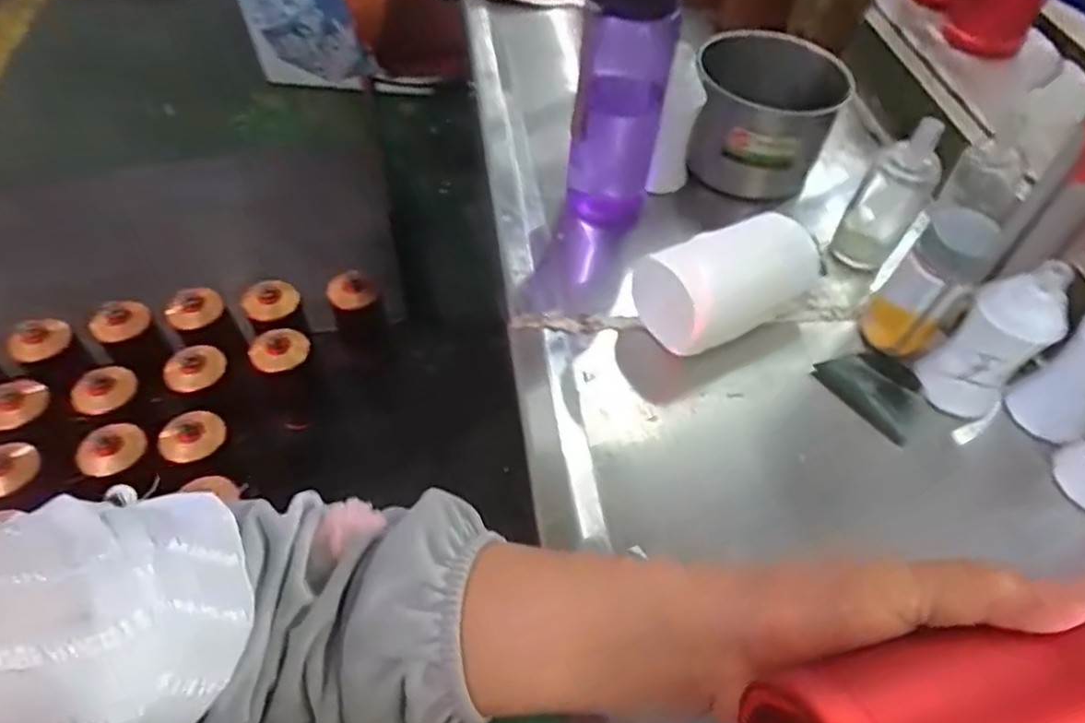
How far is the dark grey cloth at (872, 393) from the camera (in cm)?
51.5
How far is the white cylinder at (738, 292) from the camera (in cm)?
52.5
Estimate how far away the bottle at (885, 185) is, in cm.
57.5
